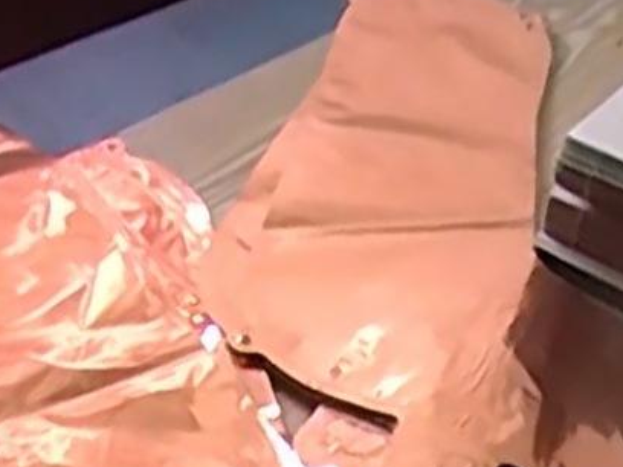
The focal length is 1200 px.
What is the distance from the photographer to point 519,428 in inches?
19.30

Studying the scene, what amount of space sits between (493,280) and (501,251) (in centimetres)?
2.7

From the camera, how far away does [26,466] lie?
1.486 feet

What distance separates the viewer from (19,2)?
45.69 inches

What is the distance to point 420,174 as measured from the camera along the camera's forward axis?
648mm

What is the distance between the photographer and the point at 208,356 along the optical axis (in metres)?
0.518

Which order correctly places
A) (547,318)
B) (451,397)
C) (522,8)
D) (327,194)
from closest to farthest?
(451,397), (547,318), (327,194), (522,8)

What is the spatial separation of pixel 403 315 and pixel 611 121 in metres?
0.139

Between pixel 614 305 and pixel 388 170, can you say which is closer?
pixel 614 305

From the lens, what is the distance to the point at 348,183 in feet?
2.057

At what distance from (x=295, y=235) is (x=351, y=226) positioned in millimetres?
31

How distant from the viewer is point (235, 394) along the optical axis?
1.640ft

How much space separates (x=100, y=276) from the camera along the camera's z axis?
55.0 centimetres

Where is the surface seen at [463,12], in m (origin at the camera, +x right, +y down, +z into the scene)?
(0.101, -0.147, 0.805)

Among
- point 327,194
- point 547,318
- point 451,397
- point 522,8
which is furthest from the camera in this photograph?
point 522,8

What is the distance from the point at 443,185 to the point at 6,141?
236 mm

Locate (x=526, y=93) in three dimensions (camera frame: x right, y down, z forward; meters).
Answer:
(0.130, -0.085, 0.732)

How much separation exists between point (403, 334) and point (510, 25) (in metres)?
0.340

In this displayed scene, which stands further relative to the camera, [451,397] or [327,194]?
[327,194]

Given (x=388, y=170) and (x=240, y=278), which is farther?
(x=388, y=170)

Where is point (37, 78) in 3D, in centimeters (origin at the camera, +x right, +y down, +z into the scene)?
(-16.6, -9.4, 72.2)

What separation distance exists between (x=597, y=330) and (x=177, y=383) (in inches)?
7.72

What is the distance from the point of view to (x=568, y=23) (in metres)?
0.813
